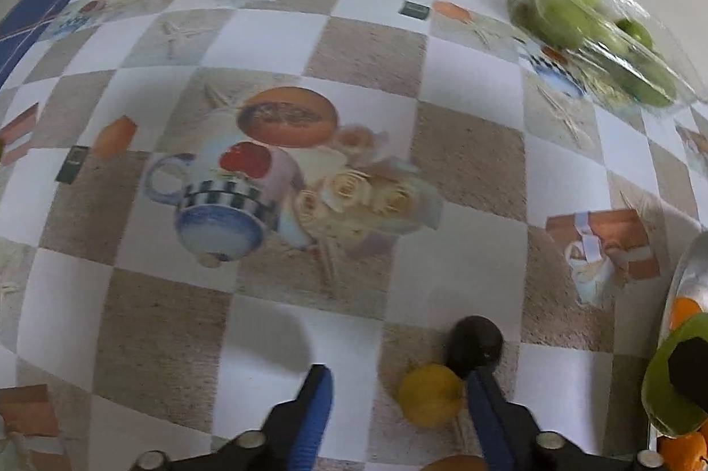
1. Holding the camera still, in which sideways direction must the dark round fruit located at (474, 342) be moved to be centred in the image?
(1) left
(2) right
(1)
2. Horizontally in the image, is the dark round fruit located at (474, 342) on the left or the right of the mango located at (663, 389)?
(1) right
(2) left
(2)
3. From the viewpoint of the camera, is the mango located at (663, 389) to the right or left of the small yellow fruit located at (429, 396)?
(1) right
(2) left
(1)
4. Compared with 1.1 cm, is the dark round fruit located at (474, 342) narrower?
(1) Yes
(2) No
(2)
